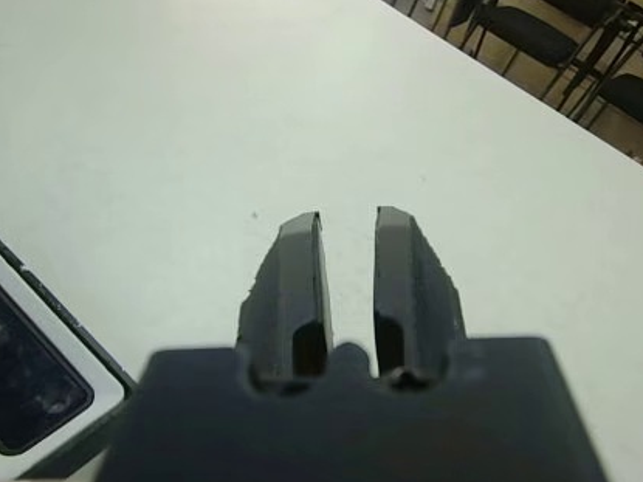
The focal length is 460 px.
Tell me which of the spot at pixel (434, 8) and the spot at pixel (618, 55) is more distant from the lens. the spot at pixel (434, 8)
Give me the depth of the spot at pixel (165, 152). 27.7 centimeters
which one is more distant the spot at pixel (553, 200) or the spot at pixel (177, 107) the spot at pixel (553, 200)
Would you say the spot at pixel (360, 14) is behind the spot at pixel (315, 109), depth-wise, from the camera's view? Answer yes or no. yes
